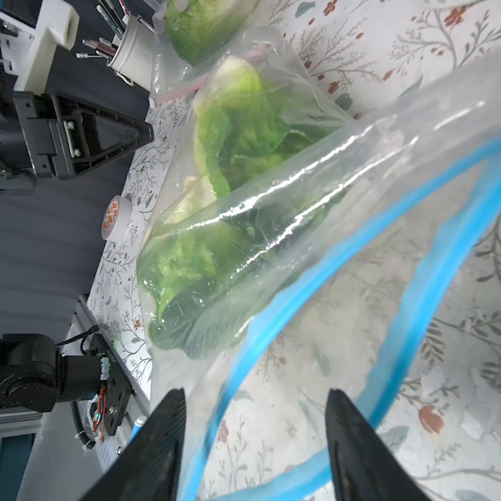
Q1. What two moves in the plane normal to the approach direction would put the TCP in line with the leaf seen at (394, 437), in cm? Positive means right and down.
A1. +7.9, +8.0

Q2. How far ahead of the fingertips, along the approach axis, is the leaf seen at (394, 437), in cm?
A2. 3.9

